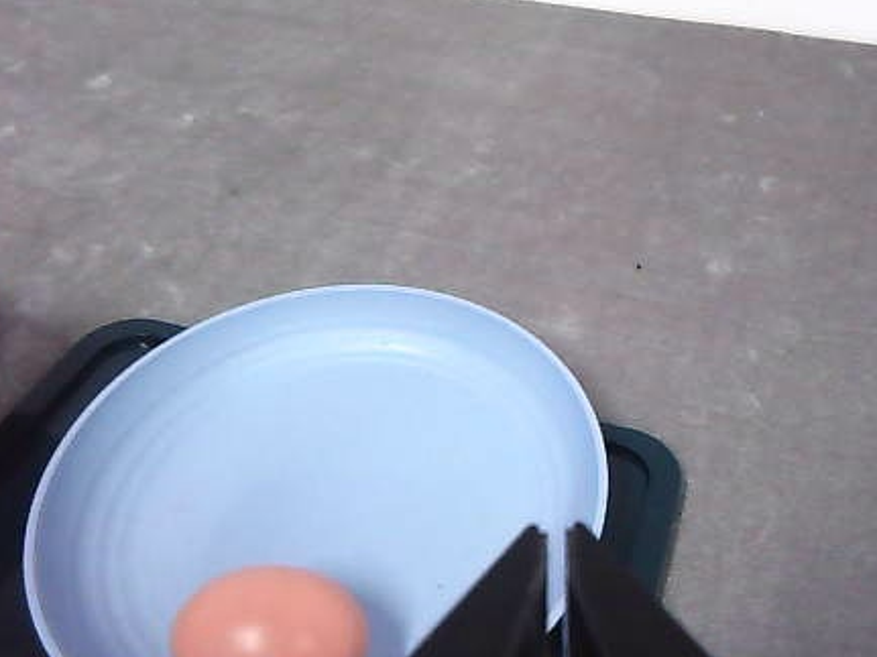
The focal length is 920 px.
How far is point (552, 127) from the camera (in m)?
0.57
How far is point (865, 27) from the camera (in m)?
0.66
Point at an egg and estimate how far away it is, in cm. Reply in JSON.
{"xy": [271, 639], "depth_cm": 27.6}
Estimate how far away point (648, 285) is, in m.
0.46
